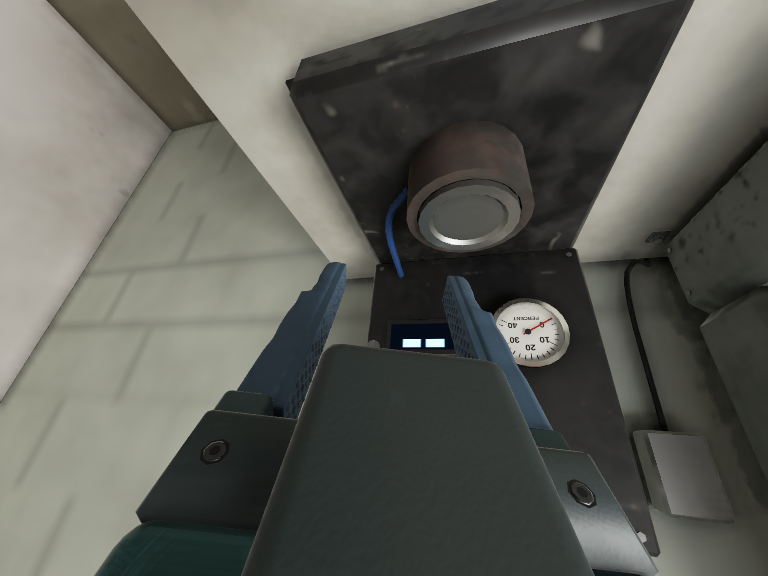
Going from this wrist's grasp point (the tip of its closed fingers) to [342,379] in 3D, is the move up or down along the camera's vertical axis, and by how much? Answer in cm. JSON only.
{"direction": "down", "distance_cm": 1.7}

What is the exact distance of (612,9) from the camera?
207 mm

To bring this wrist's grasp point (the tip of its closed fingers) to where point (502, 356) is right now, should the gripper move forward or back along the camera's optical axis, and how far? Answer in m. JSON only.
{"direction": "back", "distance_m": 0.065}

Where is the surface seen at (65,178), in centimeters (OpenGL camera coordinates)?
(-110.6, 38.0, -101.5)

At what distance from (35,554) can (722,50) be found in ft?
4.388

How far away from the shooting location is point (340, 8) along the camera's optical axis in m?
0.262

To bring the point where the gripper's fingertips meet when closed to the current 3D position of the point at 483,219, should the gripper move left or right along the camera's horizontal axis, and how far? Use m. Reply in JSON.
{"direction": "right", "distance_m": 0.097}

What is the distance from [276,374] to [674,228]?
2.133 feet

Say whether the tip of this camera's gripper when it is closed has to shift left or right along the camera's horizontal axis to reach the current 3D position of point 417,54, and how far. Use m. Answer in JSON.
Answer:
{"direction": "right", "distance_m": 0.021}

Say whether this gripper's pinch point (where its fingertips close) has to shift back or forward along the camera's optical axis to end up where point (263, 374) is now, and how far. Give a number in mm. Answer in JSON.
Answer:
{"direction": "back", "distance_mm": 85}

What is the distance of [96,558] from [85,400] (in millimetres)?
377

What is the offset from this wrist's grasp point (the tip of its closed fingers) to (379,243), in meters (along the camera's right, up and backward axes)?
(-0.014, 0.069, -0.303)

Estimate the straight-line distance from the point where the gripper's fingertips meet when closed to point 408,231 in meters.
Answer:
0.284

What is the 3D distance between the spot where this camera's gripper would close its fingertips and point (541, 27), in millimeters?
228

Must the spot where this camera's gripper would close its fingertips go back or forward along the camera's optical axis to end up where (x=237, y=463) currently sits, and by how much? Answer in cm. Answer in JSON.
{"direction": "back", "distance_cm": 11.7}

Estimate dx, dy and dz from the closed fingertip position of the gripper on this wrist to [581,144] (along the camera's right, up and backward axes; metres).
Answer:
(0.193, 0.142, -0.127)

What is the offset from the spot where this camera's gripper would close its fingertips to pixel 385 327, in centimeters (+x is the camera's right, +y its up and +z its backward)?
(-0.4, -6.6, -29.3)

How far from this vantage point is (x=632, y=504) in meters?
0.298

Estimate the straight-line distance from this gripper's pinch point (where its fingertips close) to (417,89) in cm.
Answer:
19.8

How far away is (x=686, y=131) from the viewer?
0.336 metres
